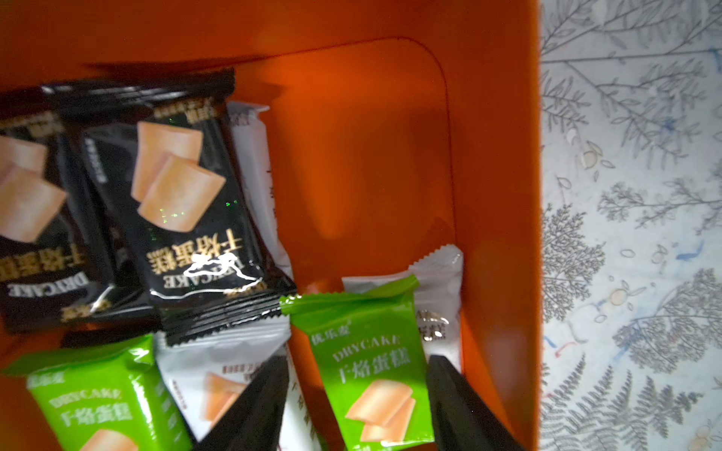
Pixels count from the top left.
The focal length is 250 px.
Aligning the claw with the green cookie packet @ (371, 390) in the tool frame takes 0.5 centimeters right and 1.3 centimeters down.
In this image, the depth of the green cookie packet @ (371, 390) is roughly 10.2 centimeters.
